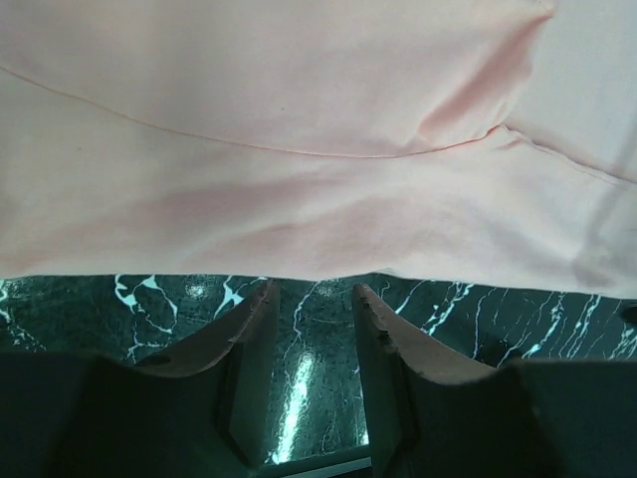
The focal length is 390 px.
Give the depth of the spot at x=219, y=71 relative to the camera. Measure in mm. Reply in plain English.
The spot at x=219, y=71 lies at roughly 155 millimeters from the camera.
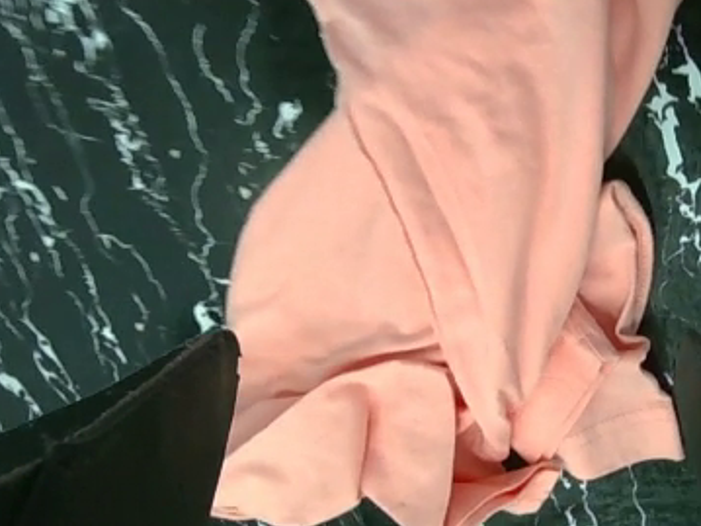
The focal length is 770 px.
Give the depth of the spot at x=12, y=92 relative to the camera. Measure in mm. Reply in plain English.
The spot at x=12, y=92 lies at roughly 490 millimeters from the camera.
